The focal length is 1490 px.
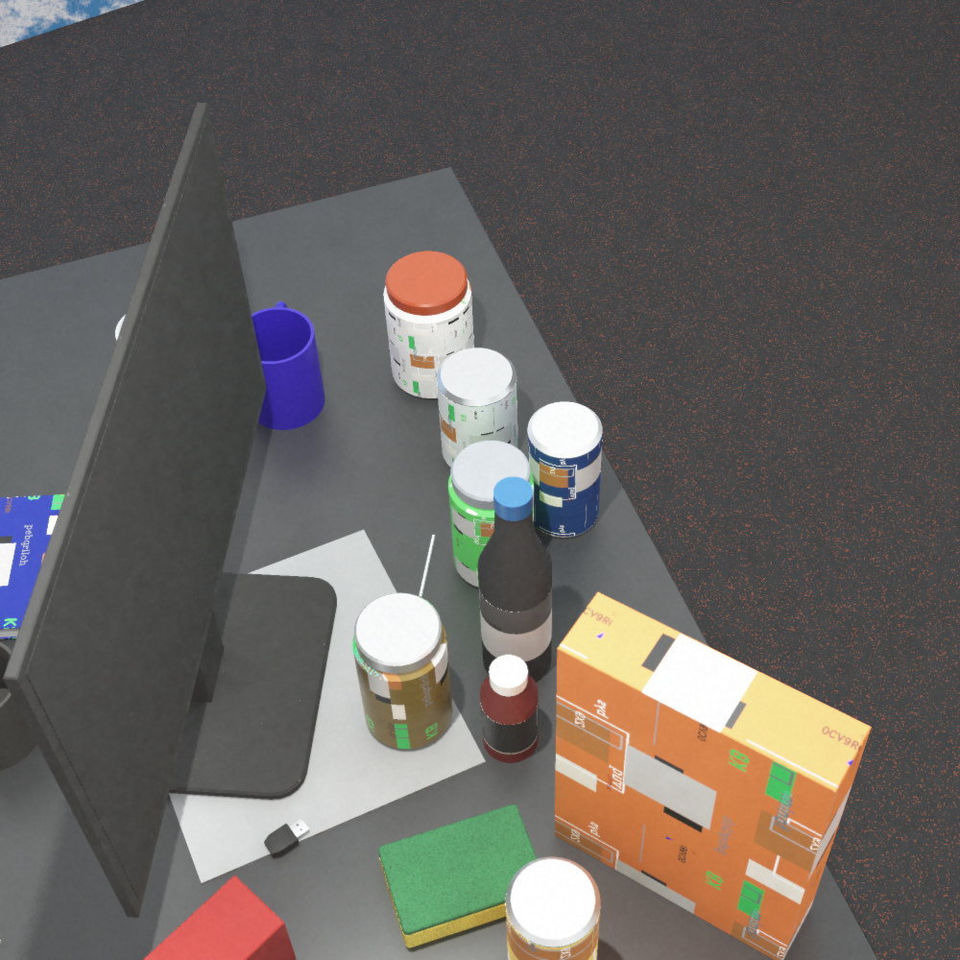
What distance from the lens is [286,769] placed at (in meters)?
1.227

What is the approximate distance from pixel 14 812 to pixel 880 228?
91.28 inches

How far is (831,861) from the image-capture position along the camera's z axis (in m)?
2.176

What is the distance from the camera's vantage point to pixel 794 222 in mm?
3067

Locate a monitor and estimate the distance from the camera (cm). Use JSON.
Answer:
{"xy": [164, 562], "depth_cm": 107.8}

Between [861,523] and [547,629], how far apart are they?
1456mm

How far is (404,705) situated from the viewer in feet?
3.893

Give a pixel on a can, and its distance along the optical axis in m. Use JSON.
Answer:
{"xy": [564, 468], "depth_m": 1.304}

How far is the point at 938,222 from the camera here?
3053 mm

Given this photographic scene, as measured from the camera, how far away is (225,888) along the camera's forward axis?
110.3cm

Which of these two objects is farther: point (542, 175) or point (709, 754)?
point (542, 175)

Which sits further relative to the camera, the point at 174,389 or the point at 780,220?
the point at 780,220

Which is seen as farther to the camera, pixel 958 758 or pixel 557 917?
pixel 958 758

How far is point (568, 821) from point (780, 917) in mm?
180

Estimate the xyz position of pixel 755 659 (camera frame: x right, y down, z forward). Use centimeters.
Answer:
(44.3, 28.8, 240.0)

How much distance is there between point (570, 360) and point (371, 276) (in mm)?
1250

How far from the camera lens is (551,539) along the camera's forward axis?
138.6 cm

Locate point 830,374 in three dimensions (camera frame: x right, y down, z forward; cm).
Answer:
(65.7, -19.7, 279.2)

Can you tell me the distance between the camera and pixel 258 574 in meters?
1.355
